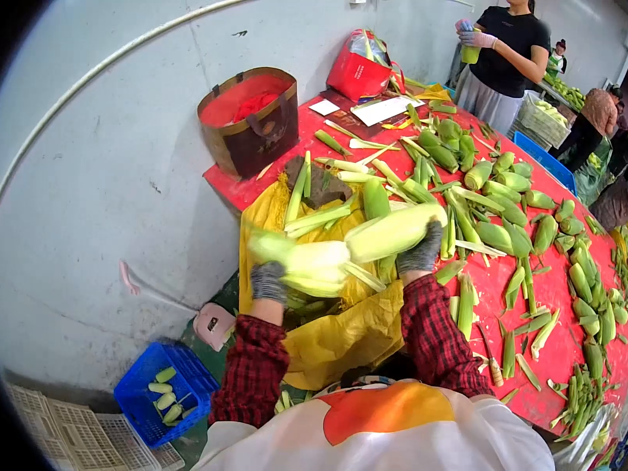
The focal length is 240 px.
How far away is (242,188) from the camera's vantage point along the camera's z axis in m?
0.769

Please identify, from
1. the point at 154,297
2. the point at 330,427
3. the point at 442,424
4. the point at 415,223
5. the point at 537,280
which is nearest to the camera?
the point at 442,424

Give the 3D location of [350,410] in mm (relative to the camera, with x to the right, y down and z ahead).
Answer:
(36, 203, 223)

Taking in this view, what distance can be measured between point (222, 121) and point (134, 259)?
25.24 inches

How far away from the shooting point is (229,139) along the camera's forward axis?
615mm

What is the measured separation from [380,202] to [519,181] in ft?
2.184

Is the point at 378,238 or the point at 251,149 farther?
the point at 251,149

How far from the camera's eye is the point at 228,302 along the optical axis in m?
1.493

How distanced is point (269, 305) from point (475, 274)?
1.950 ft

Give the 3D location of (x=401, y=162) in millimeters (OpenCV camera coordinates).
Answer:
(321, -274, 823)

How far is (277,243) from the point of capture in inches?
17.01

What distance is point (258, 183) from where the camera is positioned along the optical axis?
774 millimetres

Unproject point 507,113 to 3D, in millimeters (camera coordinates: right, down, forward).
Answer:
(1078, -712, 909)

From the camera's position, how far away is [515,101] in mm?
868

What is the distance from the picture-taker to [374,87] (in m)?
0.917

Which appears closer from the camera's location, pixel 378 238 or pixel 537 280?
pixel 378 238

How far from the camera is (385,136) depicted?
87.9cm

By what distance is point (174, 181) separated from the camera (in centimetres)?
76.2

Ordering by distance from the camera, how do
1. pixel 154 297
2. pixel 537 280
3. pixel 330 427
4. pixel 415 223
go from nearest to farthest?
pixel 330 427
pixel 415 223
pixel 537 280
pixel 154 297

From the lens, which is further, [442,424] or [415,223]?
[415,223]

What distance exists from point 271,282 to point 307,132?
709 mm

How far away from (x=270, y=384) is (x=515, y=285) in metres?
0.739

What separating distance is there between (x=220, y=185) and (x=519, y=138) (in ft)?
6.648
